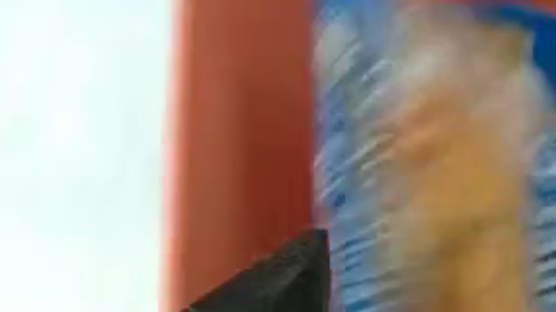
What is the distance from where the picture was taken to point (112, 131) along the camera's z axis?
9.94 inches

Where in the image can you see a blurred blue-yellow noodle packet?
[457,194]

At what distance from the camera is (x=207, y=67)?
6.42 inches

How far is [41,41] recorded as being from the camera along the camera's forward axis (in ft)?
0.896

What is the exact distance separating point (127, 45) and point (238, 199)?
11.5 centimetres

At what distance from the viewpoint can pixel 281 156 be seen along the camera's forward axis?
0.616 ft

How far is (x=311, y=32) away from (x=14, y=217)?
5.35 inches

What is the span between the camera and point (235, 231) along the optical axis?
165 mm

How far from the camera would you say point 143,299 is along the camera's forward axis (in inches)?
9.16

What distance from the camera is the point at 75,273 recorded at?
0.244 metres

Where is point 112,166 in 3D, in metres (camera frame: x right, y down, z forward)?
(-0.059, 0.004, 0.249)

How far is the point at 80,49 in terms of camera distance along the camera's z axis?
0.266 meters

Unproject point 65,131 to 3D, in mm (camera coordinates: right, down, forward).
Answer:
(-78, -9, 260)
